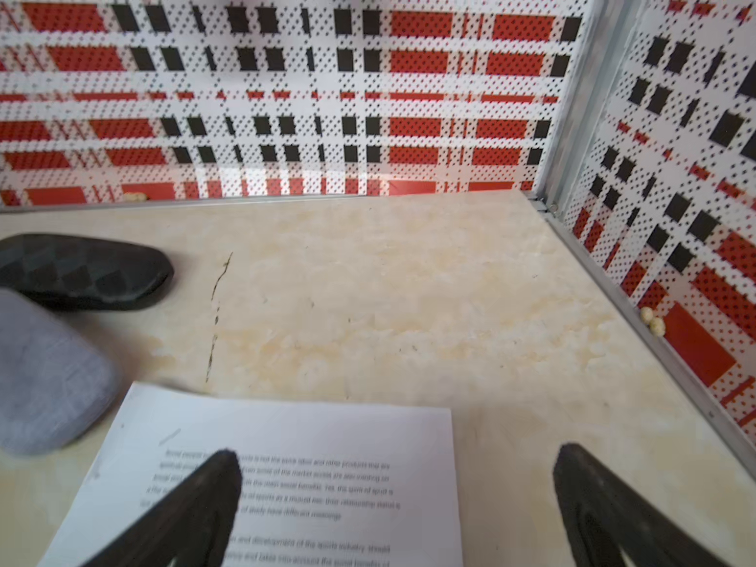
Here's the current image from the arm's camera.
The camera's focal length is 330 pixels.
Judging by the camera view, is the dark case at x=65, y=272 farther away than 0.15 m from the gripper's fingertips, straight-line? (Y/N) Y.
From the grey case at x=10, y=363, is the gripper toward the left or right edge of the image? Right.
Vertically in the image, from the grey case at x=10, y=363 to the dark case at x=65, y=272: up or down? Up.
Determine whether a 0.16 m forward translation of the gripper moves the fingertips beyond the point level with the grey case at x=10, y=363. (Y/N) Y.
